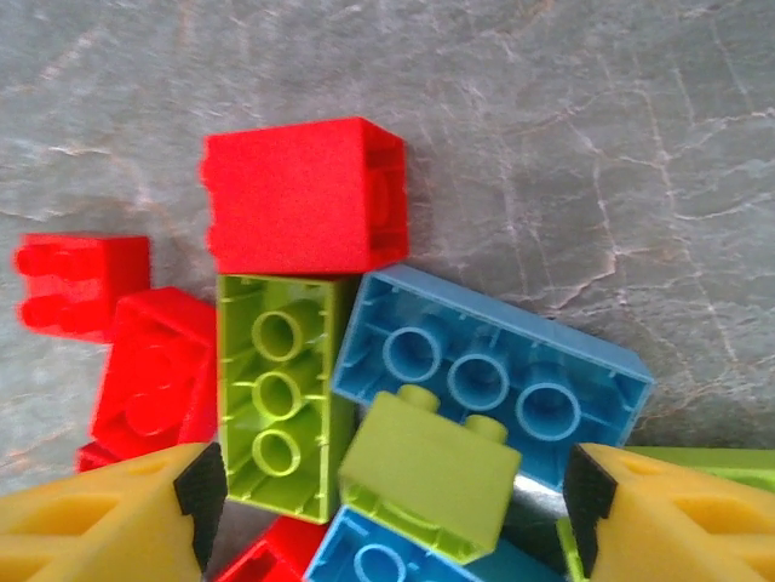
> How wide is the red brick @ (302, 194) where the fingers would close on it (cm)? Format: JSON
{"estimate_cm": 3.2}
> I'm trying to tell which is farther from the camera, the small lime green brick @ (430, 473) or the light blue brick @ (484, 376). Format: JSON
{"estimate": "light blue brick"}
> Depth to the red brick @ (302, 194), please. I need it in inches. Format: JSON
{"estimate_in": 4.0}
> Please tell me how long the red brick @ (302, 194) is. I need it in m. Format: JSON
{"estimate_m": 0.047}
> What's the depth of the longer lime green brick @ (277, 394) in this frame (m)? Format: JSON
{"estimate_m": 0.125}
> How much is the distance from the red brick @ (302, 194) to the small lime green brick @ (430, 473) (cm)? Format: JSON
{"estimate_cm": 6.2}
